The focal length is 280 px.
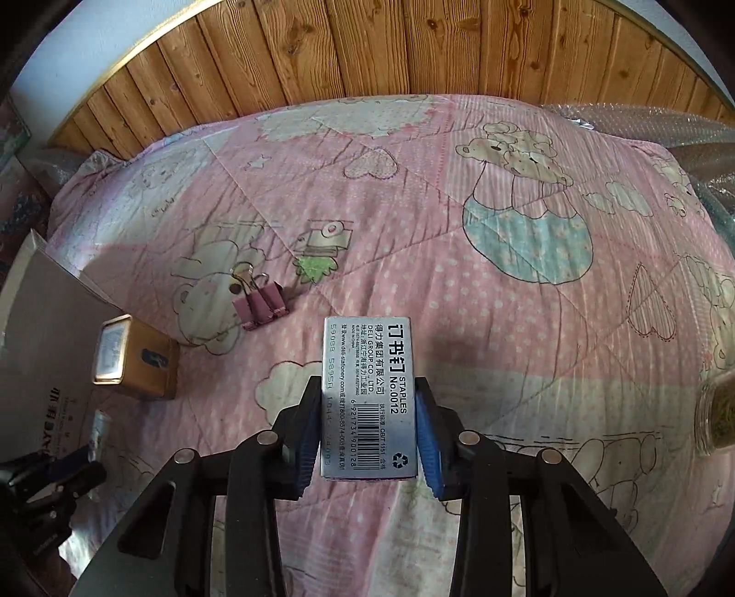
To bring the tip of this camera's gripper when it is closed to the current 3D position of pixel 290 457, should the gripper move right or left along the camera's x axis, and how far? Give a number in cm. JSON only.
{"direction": "left", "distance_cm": 2.3}

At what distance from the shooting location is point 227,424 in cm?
14.7

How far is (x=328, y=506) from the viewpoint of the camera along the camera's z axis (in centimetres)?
12.2

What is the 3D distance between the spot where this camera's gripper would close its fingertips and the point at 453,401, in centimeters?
4.6

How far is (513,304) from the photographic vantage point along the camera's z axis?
6.10 inches

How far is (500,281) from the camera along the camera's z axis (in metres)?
0.163

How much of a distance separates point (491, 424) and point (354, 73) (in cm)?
41.0

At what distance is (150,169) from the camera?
330 millimetres

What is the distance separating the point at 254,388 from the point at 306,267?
0.086 metres

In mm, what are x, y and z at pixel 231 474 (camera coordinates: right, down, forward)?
(-35, 42, 59)

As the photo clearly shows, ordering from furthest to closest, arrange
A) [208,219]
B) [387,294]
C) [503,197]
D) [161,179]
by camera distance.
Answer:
[161,179]
[208,219]
[503,197]
[387,294]

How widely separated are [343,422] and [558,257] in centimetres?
17.6

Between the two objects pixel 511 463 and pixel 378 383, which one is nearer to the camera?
pixel 511 463

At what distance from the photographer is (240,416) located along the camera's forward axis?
0.486 feet

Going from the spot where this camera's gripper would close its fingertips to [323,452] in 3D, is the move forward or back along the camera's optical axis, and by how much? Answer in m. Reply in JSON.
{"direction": "back", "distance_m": 0.033}

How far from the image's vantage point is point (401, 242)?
0.185m

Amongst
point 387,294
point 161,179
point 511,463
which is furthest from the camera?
point 161,179

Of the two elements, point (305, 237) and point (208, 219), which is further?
point (208, 219)

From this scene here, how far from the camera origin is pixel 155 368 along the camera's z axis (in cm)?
14.7

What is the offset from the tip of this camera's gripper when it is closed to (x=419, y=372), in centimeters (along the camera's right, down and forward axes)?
(2.7, -0.4, 1.8)

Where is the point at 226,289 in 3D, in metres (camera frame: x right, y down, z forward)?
(-0.103, -0.016, 0.189)

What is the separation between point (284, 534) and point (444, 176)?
0.275m

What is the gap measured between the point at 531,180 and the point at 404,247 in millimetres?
140

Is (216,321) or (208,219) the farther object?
(208,219)

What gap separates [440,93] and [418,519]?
0.437m

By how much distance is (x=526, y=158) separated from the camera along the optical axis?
8.31 inches

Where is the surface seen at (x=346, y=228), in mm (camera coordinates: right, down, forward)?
(-15, -59, 196)
